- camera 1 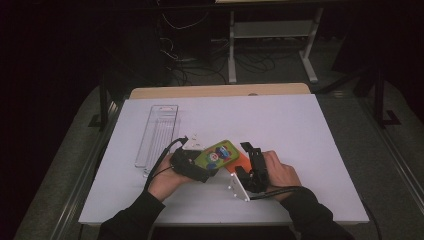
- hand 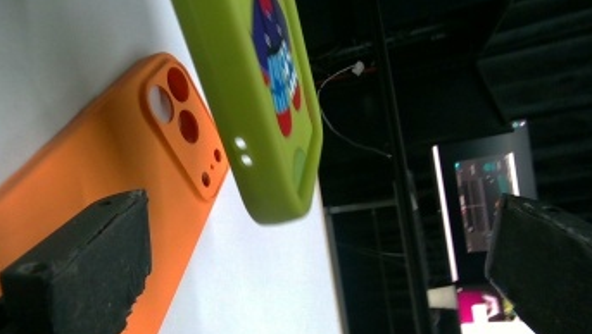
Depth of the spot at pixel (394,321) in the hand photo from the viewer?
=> around 169.3 cm
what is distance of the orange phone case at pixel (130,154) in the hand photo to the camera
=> around 14.1 cm
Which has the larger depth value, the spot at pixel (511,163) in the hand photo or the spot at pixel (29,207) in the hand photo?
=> the spot at pixel (511,163) in the hand photo
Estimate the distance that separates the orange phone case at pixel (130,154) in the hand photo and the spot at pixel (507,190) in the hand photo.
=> around 139.2 cm
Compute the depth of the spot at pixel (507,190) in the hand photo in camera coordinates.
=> around 129.1 cm
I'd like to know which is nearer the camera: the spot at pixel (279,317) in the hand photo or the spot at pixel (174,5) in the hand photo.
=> the spot at pixel (174,5) in the hand photo
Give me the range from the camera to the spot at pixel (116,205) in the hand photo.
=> around 7.4 cm
